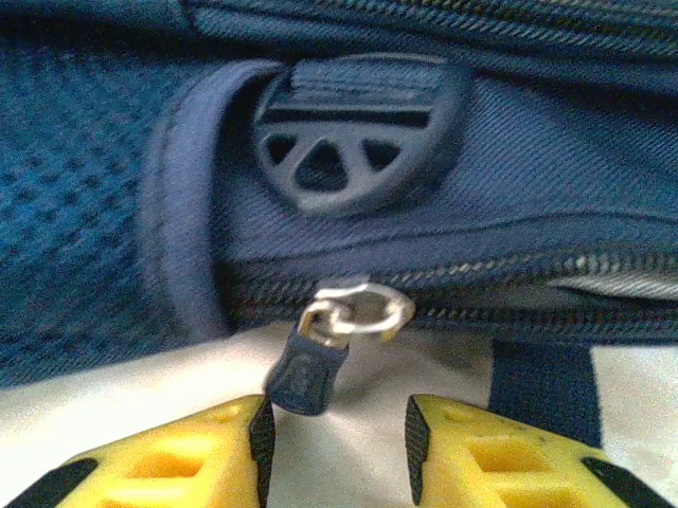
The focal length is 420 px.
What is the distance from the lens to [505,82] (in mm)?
74

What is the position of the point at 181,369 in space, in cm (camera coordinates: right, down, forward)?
(-3.9, 2.8, 10.4)

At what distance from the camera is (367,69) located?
0.072 meters

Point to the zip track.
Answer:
(530, 296)

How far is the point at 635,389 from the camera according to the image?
11.0 centimetres

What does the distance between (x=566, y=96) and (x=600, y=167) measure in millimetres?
15

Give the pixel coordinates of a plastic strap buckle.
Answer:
[355,138]

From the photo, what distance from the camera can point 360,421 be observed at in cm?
10.0

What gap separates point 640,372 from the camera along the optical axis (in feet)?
0.371

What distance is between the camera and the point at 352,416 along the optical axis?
0.100 m

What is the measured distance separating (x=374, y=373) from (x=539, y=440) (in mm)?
46

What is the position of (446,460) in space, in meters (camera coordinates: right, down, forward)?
(0.017, 0.032, 0.065)

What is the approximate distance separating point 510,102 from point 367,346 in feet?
0.223

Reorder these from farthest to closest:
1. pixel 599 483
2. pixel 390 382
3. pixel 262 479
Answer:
pixel 390 382, pixel 262 479, pixel 599 483

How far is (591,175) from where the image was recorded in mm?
68

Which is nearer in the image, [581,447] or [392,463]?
[581,447]

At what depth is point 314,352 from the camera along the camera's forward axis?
73mm

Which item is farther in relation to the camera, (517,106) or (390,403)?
(390,403)
